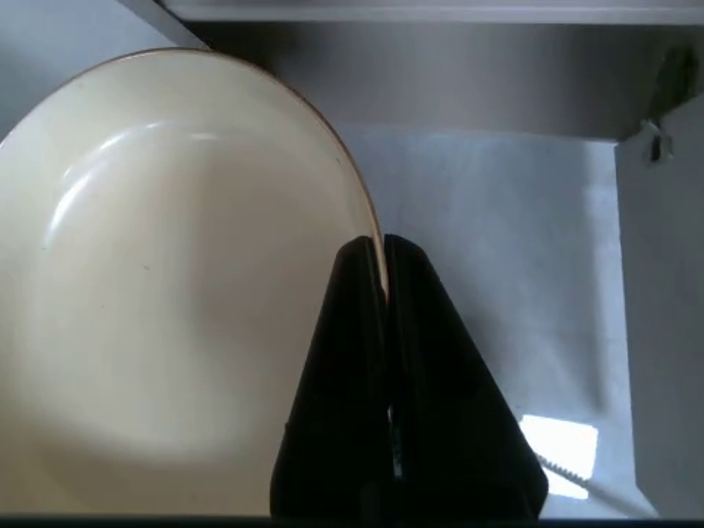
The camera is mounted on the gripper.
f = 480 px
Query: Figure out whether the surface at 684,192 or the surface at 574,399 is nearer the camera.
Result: The surface at 684,192.
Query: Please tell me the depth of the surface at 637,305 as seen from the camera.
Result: 51 cm.
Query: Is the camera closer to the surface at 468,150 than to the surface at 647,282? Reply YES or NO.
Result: NO.
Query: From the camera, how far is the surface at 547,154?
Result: 68 cm.
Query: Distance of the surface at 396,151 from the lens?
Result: 72 cm.
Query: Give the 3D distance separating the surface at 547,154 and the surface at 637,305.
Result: 26 cm.
